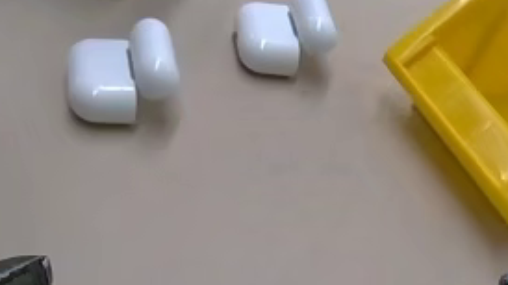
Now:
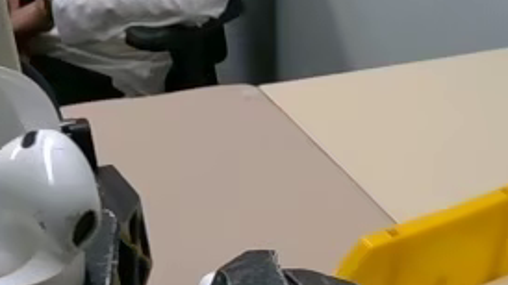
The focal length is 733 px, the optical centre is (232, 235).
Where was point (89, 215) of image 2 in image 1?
moved
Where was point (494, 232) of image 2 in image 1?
out of view
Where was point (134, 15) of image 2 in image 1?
out of view
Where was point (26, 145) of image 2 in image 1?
moved
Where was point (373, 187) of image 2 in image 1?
out of view
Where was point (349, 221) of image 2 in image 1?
out of view
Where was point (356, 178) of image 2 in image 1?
out of view
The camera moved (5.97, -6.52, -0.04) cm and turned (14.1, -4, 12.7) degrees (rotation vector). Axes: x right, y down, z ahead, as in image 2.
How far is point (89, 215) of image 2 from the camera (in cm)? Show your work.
In image 1: it moved, so can't triangulate
Estimated depth ≈ 10.0 cm
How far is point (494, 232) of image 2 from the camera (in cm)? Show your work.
In image 1: out of view, so can't triangulate
Estimated depth ≈ 41.0 cm
